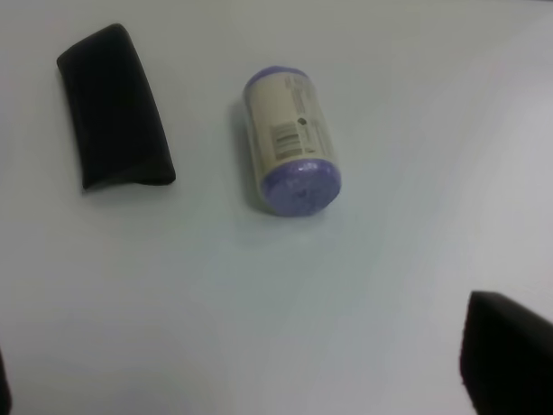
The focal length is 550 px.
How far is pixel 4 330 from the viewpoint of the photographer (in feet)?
1.255

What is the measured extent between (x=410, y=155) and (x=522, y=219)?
10.4 centimetres

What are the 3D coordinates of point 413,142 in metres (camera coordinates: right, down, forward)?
(0.121, -0.057, 0.488)

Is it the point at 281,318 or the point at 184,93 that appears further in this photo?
the point at 184,93

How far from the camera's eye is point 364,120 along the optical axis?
19.76 inches

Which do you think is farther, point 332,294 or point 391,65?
point 391,65

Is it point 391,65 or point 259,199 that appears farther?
point 391,65

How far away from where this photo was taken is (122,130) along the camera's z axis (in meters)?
0.443

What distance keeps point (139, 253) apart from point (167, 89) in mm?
173

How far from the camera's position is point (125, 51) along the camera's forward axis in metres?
0.475

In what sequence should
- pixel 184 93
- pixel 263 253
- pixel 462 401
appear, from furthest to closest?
pixel 184 93
pixel 263 253
pixel 462 401

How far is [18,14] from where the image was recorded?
0.568 meters

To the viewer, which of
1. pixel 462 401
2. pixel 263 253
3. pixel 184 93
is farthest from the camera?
pixel 184 93

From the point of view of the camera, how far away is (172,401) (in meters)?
0.357

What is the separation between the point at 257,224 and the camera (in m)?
0.436

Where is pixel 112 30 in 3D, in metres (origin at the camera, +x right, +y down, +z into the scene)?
(-0.142, -0.154, 0.490)

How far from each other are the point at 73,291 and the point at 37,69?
24.0cm

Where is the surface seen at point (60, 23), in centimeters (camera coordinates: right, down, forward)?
(-21.4, -18.3, 56.2)

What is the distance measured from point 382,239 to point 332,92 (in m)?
0.164

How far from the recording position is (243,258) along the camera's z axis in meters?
0.418

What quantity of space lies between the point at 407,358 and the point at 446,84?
279mm

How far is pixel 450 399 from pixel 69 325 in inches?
10.26

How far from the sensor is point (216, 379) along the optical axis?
0.365m
